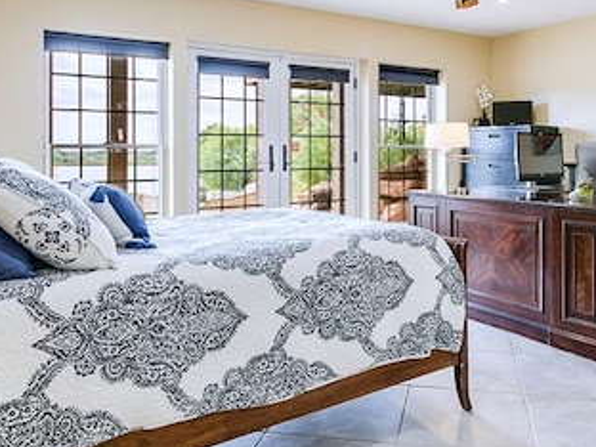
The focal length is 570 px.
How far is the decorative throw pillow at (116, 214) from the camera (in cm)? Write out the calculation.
Opposite edges: (67, 184), (153, 247)
Physical size ≈ 41.3 cm
Apparent size = √((153 − 67)² + (247 − 184)²) = 107 px
Distance from the camera = focal length × physical size ÷ apparent size = 570 × 41.3 ÷ 107 = 220.0 cm
